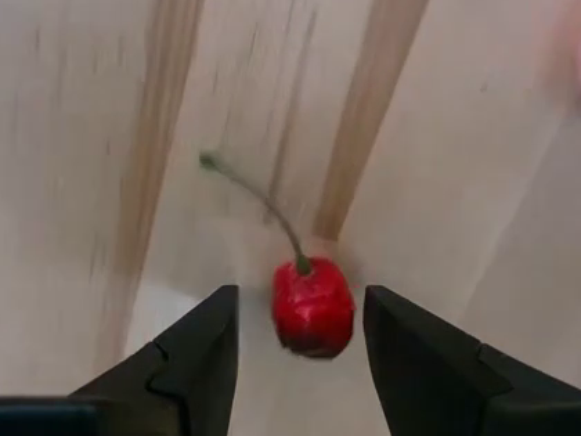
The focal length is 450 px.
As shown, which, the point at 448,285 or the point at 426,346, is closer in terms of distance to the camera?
the point at 426,346

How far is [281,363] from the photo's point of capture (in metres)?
0.122

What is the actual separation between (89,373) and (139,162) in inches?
2.26

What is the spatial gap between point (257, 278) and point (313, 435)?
5.8cm

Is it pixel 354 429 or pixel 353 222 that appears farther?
pixel 354 429

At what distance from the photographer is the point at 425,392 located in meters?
0.076

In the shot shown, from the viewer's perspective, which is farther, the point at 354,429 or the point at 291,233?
the point at 354,429

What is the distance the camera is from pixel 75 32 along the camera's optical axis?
0.084 m

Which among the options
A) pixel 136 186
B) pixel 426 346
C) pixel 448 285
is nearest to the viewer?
pixel 426 346

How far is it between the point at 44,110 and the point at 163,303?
0.166 ft

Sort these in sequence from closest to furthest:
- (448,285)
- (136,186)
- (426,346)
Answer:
(426,346), (136,186), (448,285)

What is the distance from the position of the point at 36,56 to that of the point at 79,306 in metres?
0.056

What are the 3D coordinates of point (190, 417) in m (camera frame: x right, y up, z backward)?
(-0.014, -0.027, -0.059)

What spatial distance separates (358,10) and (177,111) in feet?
0.139

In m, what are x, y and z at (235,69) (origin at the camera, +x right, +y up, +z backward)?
(-0.011, 0.030, -0.092)

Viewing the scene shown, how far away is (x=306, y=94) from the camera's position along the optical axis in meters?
0.097

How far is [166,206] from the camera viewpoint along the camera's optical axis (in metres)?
0.099

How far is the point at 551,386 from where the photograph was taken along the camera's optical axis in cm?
6.3

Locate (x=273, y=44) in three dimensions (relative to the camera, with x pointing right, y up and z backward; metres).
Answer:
(-0.004, 0.035, -0.092)

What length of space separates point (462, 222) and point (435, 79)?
0.037 metres

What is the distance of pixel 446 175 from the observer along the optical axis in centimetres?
11.1

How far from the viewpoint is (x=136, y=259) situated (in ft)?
0.336

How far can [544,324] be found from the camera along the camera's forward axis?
0.136 metres
